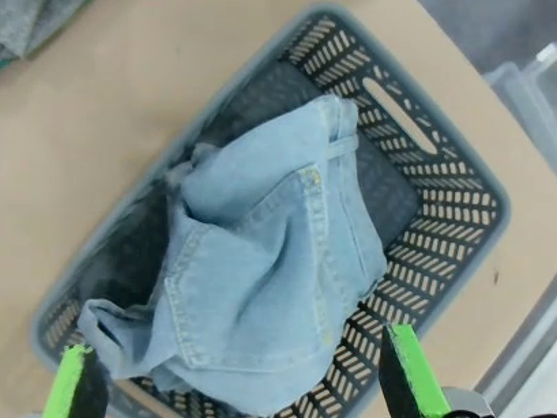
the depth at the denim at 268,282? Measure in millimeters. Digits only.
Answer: 310
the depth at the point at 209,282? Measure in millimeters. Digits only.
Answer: 306
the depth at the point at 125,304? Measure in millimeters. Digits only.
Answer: 407
